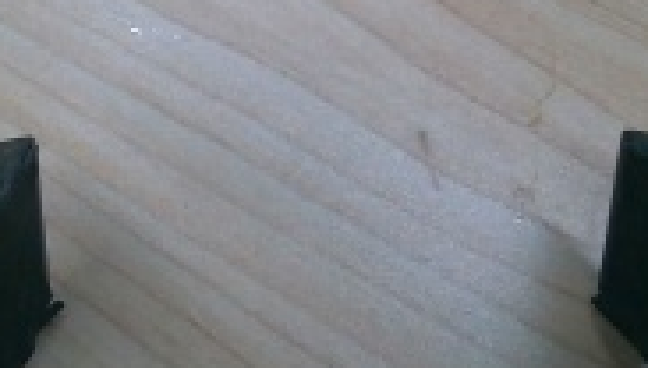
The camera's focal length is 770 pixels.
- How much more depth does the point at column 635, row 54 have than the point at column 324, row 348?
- about 0.9 inches
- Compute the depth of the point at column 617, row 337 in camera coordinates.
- about 4.1 inches
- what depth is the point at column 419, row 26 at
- about 4.9 inches
